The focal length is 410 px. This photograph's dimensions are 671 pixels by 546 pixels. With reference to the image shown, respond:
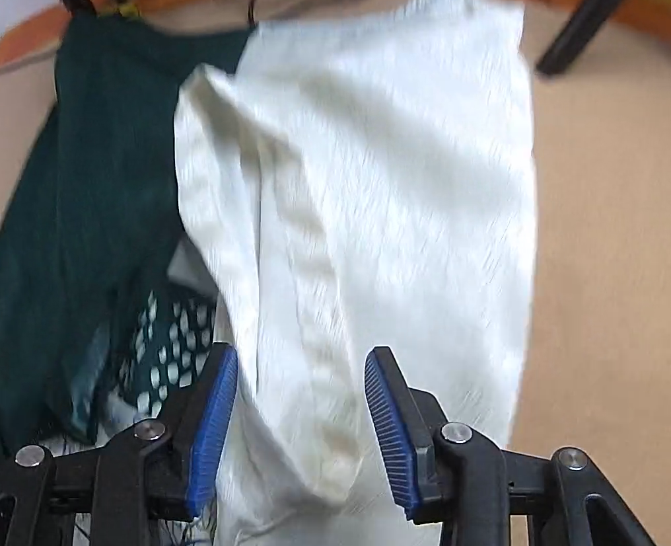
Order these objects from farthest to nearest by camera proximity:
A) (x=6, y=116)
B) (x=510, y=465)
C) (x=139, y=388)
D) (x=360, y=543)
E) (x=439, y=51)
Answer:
(x=6, y=116)
(x=439, y=51)
(x=139, y=388)
(x=360, y=543)
(x=510, y=465)

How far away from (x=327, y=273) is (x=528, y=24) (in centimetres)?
19.6

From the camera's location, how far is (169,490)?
6.3 centimetres

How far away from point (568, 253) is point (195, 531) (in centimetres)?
18.9

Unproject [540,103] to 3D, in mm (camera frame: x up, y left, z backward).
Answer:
(84, -107, -177)

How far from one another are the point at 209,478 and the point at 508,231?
136 mm

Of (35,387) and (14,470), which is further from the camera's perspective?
(35,387)

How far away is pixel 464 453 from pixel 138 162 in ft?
0.664

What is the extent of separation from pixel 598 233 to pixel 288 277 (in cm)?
13.6

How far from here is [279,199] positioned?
15.9cm

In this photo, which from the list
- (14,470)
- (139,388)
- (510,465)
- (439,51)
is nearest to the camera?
(14,470)

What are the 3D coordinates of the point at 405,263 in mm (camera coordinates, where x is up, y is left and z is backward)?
(3, -26, -152)

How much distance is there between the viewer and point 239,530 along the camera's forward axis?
12.5 cm

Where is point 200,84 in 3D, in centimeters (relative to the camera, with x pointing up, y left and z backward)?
(8.5, 6.0, -16.3)

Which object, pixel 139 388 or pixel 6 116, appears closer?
pixel 139 388

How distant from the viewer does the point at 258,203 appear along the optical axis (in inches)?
6.31

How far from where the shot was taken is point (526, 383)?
0.143 meters

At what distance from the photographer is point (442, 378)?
14.0cm

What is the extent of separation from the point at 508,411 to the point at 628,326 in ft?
0.218

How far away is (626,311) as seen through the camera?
0.142 m

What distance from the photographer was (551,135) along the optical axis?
171mm

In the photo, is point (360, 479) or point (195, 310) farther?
point (195, 310)

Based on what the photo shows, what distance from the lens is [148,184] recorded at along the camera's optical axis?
190mm
